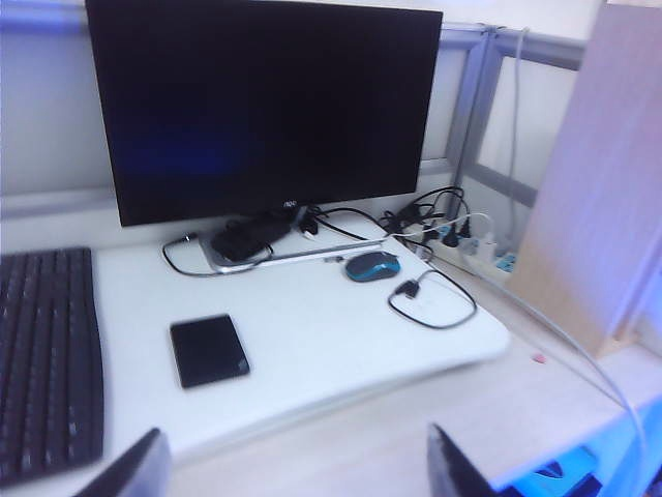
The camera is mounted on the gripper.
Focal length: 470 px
Depth comparison of the surface at <362, 319> and the surface at <513, 29>: the farther is the surface at <513, 29>.
The surface at <337, 341> appears at a camera distance of 65.7 centimetres.
The surface at <99, 429> and the surface at <150, 288> differ in depth, and the closer of them is the surface at <99, 429>.
The surface at <179, 435> appears at a camera distance of 49.7 centimetres.
From the viewpoint of this photo, the surface at <43, 475> is 42.8 centimetres away.
The 3D distance between the surface at <43, 475> and the surface at <99, 429> comes to 6.1 centimetres.
The surface at <179, 435> and the surface at <513, 29> are 93.4 centimetres apart.
